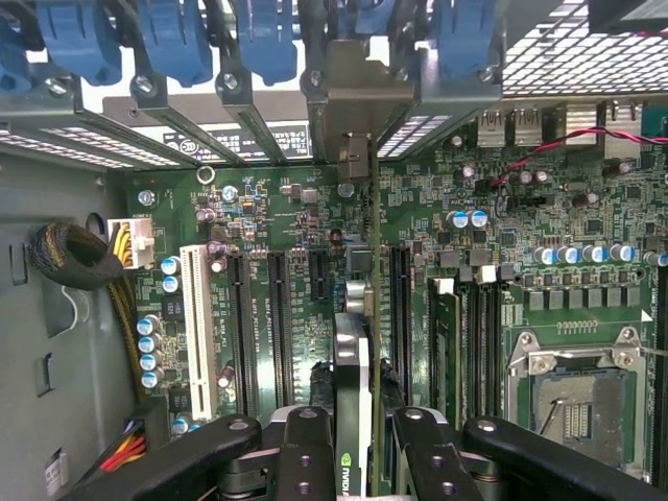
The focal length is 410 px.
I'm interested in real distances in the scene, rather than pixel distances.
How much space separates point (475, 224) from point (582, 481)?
143mm

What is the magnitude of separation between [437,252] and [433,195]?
0.095 feet

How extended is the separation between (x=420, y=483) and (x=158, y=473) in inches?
1.97

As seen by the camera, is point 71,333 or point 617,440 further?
point 617,440

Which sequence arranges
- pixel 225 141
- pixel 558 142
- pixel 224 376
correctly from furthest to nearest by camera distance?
pixel 224 376 → pixel 558 142 → pixel 225 141

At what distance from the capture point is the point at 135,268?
0.672ft

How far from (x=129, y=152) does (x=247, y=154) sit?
48 millimetres

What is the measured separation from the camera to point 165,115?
10.6 centimetres

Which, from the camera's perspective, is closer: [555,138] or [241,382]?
[555,138]

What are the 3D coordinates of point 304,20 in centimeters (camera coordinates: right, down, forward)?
(-0.6, -5.2, 9.0)

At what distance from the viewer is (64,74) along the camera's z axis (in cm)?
9.4

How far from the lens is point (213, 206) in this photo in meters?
0.21

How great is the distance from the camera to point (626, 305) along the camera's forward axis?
0.709 feet

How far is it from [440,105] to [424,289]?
12.5cm

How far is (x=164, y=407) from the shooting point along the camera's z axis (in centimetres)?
20.8

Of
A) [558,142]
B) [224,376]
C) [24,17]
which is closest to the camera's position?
[24,17]

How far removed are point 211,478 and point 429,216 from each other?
0.16 meters

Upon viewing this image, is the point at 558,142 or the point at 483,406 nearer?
the point at 558,142

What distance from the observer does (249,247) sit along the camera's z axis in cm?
20.9

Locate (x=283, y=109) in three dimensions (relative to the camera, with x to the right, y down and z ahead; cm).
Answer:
(-1.3, -3.9, 11.0)

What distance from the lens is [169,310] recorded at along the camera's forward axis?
0.686ft

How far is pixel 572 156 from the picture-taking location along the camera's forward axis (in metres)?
0.21

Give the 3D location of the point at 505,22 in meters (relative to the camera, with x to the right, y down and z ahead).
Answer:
(0.041, -0.055, 0.096)
